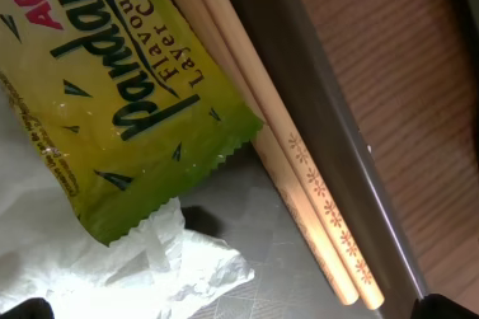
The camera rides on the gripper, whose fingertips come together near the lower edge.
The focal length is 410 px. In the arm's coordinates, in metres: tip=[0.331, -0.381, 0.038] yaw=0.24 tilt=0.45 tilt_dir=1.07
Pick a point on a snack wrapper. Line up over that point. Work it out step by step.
Snack wrapper: pixel (92, 83)
Where the gripper would land: (203, 275)
Error right in the image ≈ -0.029 m
Error up in the image ≈ 0.054 m
Image right, in the arm's axes = (cos(yaw), sin(yaw)) = (cos(0.24), sin(0.24)) = (0.971, 0.238)
Image up, in the arm's axes = (-sin(yaw), cos(yaw)) = (-0.238, 0.971)
Move = error right × image right + error up × image up = -0.029 × (0.971, 0.238) + 0.054 × (-0.238, 0.971) = (-0.041, 0.046) m
Target = tip + move = (0.331, -0.381) + (-0.041, 0.046) = (0.290, -0.335) m
Distance to move = √((-0.041)² + 0.046²) = 0.062 m
Already lined up (within 0.02 m)? 0.062 ≥ 0.02, so no
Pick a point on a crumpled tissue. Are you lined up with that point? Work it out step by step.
Crumpled tissue: pixel (118, 299)
Where the gripper would land: (203, 275)
Error right in the image ≈ -0.024 m
Error up in the image ≈ -0.004 m
Image right, in the arm's axes = (cos(yaw), sin(yaw)) = (cos(0.24), sin(0.24)) = (0.971, 0.238)
Image up, in the arm's axes = (-sin(yaw), cos(yaw)) = (-0.238, 0.971)
Move = error right × image right + error up × image up = -0.024 × (0.971, 0.238) + (-0.004) × (-0.238, 0.971) = (-0.022, -0.010) m
Target = tip + move = (0.331, -0.381) + (-0.022, -0.010) = (0.309, -0.391) m
Distance to move = √((-0.022)² + (-0.010)²) = 0.024 m
Lined up (within 0.02 m)? 0.024 ≥ 0.02, so no
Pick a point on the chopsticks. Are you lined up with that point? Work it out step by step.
Chopsticks: pixel (296, 184)
Where the gripper would land: (203, 275)
Error right in the image ≈ 0.032 m
Error up in the image ≈ 0.025 m
Image right, in the arm's axes = (cos(yaw), sin(yaw)) = (cos(0.24), sin(0.24)) = (0.971, 0.238)
Image up, in the arm's axes = (-sin(yaw), cos(yaw)) = (-0.238, 0.971)
Move = error right × image right + error up × image up = 0.032 × (0.971, 0.238) + 0.025 × (-0.238, 0.971) = (0.025, 0.032) m
Target = tip + move = (0.331, -0.381) + (0.025, 0.032) = (0.356, -0.349) m
Distance to move = √(0.025² + 0.032²) = 0.041 m
Lined up (within 0.02 m)? 0.041 ≥ 0.02, so no
